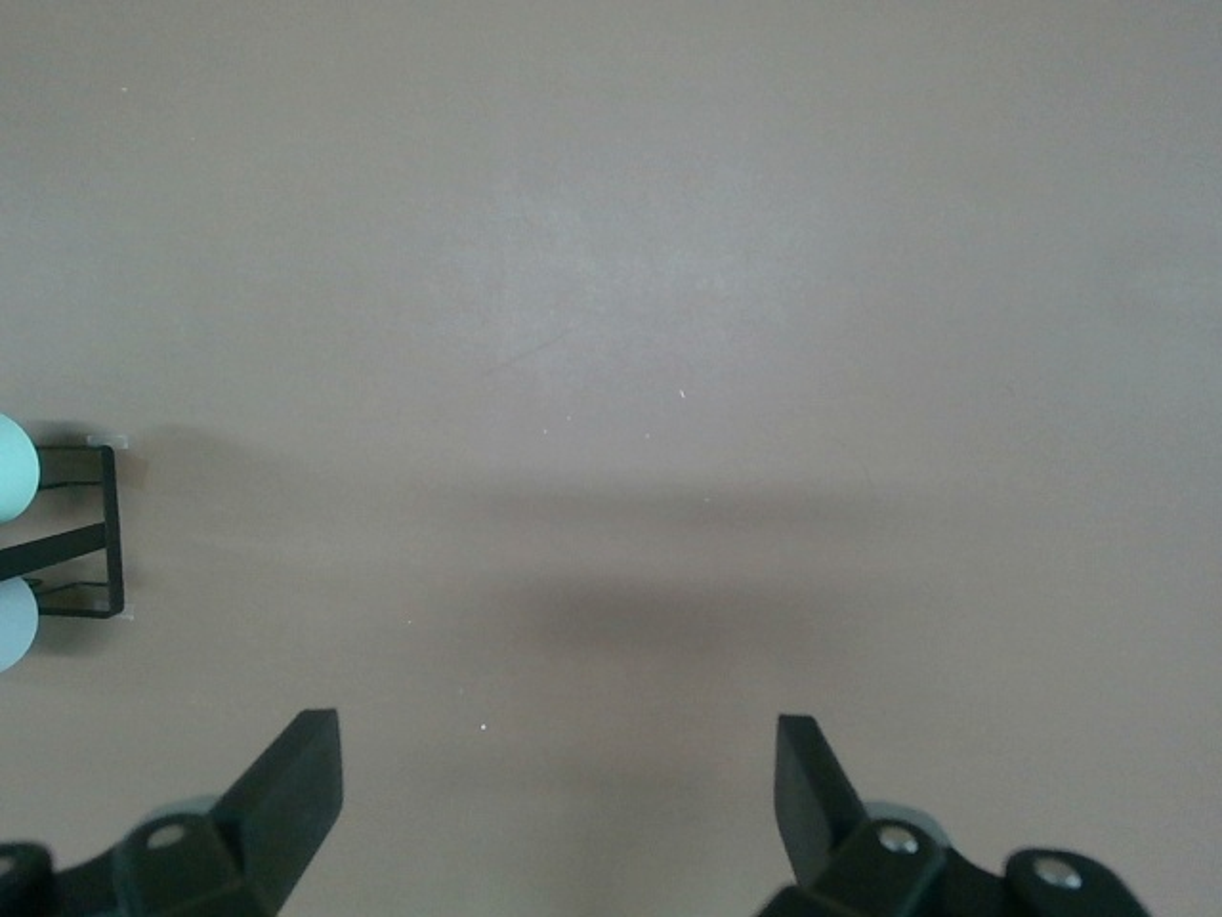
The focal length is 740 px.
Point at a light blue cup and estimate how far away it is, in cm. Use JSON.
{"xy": [20, 459], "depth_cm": 46.8}
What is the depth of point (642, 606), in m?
0.559
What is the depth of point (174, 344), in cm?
54.3
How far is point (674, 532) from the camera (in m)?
0.551
